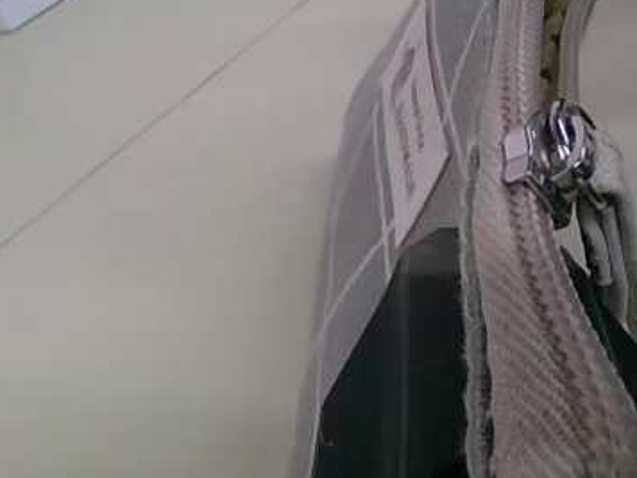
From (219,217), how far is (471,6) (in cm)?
14.8

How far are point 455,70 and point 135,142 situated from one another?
8.74 inches

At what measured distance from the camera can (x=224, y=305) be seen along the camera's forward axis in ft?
0.705

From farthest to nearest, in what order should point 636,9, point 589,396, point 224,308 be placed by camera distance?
point 636,9, point 224,308, point 589,396

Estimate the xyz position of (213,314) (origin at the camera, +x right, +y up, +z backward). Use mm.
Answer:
(-30, -22, -213)

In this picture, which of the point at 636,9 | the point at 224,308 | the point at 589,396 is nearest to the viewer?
the point at 589,396

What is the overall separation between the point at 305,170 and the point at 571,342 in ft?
0.667

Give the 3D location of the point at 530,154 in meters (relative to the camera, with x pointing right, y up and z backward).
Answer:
(0.022, 0.009, -0.073)

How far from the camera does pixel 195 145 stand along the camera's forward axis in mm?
298

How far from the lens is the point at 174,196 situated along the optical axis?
0.897ft

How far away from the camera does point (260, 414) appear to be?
0.583ft

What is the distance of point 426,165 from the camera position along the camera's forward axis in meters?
0.122

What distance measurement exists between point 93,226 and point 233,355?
0.343 ft

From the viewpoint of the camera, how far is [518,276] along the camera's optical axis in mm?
65

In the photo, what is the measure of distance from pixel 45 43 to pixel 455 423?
0.468 m

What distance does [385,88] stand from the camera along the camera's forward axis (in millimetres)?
162

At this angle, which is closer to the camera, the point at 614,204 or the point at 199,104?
the point at 614,204

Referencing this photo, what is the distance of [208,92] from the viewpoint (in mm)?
334

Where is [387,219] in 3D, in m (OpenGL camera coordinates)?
(0.013, 0.004, -0.134)

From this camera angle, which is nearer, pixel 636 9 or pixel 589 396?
pixel 589 396

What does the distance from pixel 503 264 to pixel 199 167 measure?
0.752 ft

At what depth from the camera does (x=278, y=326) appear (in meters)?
0.200

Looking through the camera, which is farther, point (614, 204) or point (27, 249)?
point (27, 249)
